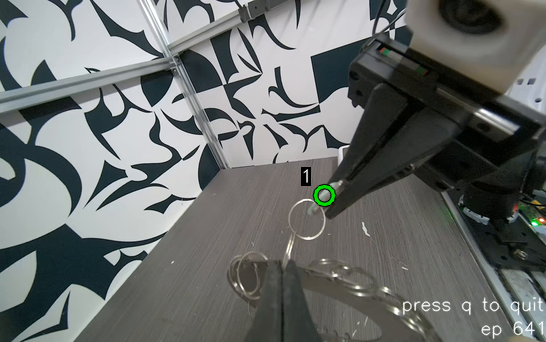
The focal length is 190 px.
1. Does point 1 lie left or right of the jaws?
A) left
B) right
B
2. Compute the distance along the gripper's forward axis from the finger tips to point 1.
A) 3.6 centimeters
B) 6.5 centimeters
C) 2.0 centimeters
A
